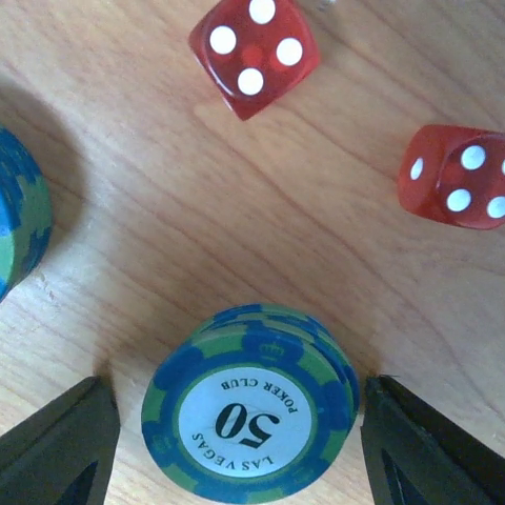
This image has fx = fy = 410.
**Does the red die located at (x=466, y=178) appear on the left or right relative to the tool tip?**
right

